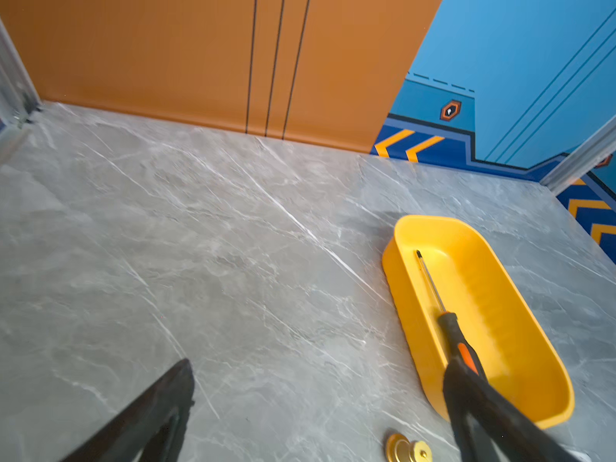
Give the depth of the spot at (574,191) relative to the camera.
A) 331 millimetres
B) 684 millimetres
B) 684 millimetres
Which is the far one, the spot at (443,30) or the spot at (448,214)?
A) the spot at (448,214)
B) the spot at (443,30)
A) the spot at (448,214)
is the spot at (545,216) nearer to camera compared to the spot at (516,37)
A) Yes
B) No
B) No
